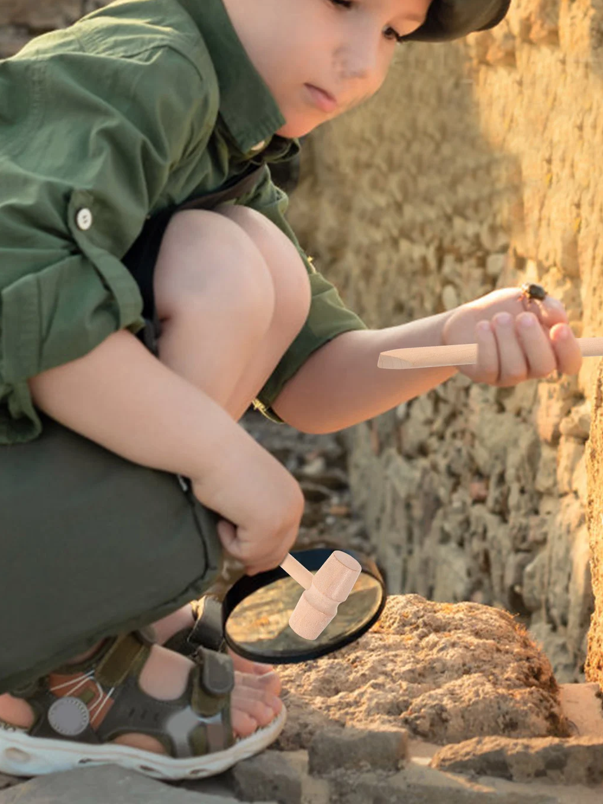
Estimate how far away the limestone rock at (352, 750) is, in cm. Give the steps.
Edges: (307, 751), (408, 746)
Real size ≈ 9.7 cm
Size in the image = √((408 − 307)² + (751 − 746)²) = 101 px
Focal length ≈ 1200 px
Depth = focal length × real size ÷ size in the image = 1200 × 9.7 ÷ 101 = 115.2 cm
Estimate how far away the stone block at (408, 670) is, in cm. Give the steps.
Edges: (282, 672), (561, 707)
Real size ≈ 31.5 cm
Size in the image = √((561 − 282)² + (707 − 672)²) = 281 px
Depth = focal length × real size ÷ size in the image = 1200 × 31.5 ÷ 281 = 134.5 cm
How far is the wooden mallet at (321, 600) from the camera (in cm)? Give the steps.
Edges: (352, 556), (297, 634)
Real size ≈ 9.6 cm
Size in the image = √((352 − 297)² + (634 − 556)²) = 95 px
Depth = focal length × real size ÷ size in the image = 1200 × 9.6 ÷ 95 = 121.3 cm
